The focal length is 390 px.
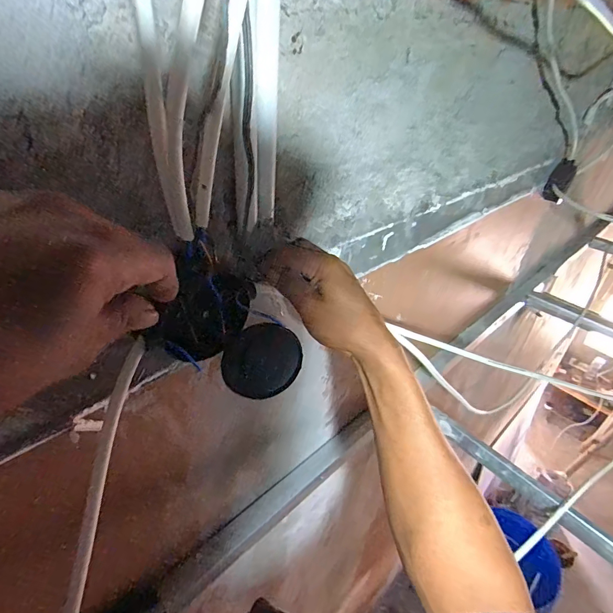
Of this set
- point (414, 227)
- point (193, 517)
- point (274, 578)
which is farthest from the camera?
point (274, 578)

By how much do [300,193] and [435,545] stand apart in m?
0.342

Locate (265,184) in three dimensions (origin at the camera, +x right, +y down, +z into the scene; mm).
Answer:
(-39, -115, 369)

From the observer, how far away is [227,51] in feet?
0.729

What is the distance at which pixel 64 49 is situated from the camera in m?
0.240

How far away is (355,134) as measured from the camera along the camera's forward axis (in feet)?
1.442

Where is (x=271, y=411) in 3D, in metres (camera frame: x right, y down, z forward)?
(-0.047, 0.141, 0.528)

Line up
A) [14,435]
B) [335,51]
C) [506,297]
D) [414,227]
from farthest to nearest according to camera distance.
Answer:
[506,297]
[414,227]
[335,51]
[14,435]

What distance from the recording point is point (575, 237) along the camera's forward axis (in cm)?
132.0

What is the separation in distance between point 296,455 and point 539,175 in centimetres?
72.7

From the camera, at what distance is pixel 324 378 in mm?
585

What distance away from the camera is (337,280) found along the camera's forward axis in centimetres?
34.0

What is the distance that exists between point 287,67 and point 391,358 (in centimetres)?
27.8

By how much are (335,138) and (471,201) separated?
0.326 meters

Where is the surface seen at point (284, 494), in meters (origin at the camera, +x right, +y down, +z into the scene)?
(-0.035, 0.293, 0.613)

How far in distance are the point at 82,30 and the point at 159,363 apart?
0.249 metres

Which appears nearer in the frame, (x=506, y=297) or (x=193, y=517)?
(x=193, y=517)

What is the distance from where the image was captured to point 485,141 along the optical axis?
615 millimetres

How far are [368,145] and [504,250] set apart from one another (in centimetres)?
55.1

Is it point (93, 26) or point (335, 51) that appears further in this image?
point (335, 51)

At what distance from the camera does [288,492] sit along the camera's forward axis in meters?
0.617

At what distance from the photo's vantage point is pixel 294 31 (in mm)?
346

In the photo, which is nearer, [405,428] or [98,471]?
[98,471]
